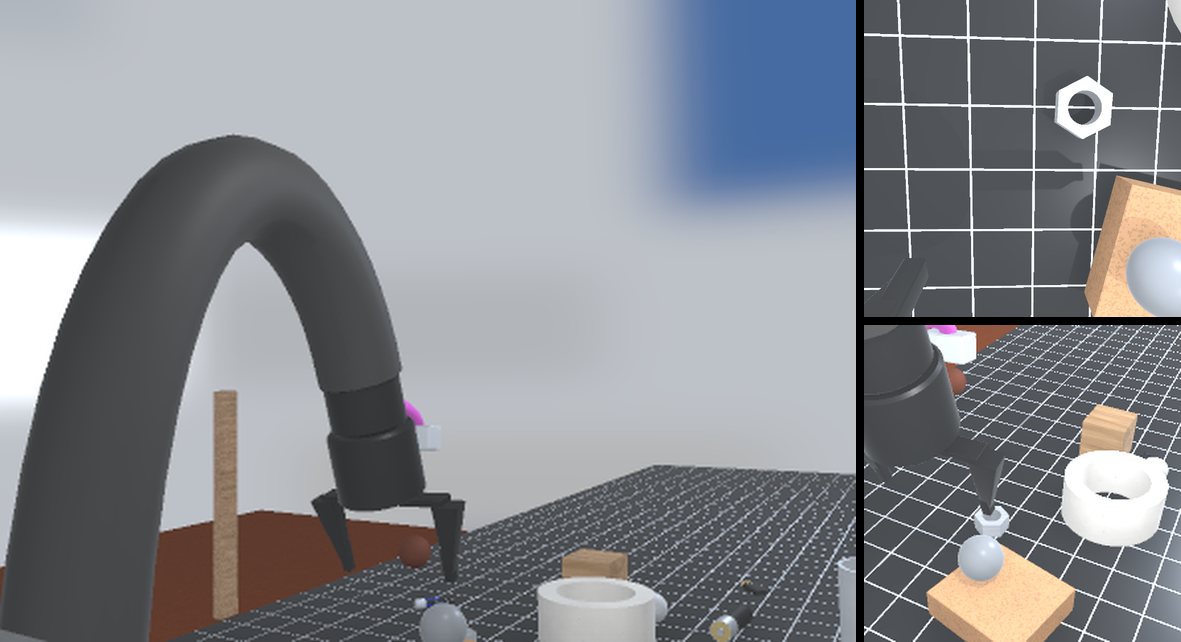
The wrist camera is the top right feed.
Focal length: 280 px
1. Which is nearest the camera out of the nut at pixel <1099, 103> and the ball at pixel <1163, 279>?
The closer one is the ball.
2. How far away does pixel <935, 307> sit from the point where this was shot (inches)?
Around 7.8 inches.
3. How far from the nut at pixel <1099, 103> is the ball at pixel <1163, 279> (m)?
It comes to 0.100 meters.
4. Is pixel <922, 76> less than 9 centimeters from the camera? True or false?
false
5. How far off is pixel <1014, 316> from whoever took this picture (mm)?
Somewhere near 200 millimeters.
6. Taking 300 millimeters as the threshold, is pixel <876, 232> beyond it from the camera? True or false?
false
